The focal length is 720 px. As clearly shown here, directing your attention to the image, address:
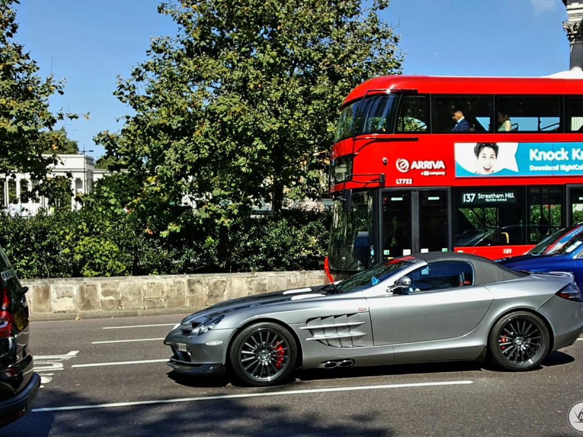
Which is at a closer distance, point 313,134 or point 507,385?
point 507,385

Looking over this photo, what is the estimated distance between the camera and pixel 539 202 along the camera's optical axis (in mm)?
14119

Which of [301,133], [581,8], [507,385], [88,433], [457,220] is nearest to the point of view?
[88,433]

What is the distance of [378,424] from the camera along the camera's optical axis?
19.5 ft

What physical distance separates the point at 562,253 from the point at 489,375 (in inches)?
141

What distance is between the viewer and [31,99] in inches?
619

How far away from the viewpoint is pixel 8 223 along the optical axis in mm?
15631

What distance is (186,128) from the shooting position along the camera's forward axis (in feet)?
55.6

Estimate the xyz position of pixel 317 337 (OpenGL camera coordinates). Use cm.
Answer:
(27, -123, -747)

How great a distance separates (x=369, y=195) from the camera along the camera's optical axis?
13.7 meters

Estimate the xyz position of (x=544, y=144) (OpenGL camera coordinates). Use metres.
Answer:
(4.89, 1.43, -13.94)

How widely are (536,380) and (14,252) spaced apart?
11.8m

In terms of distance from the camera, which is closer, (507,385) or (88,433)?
(88,433)

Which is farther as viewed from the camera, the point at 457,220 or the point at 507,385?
the point at 457,220

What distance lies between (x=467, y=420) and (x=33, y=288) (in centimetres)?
1092

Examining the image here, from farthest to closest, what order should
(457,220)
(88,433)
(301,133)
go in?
1. (301,133)
2. (457,220)
3. (88,433)

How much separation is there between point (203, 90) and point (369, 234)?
6.49 metres

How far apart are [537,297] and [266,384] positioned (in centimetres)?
310

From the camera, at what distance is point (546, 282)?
26.6 ft

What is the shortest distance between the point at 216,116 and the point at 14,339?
1209cm

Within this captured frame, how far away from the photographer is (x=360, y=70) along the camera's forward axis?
66.5ft

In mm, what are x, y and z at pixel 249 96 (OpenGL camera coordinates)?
(-1035, 3039, -17975)

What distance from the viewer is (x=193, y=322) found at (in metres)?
7.75
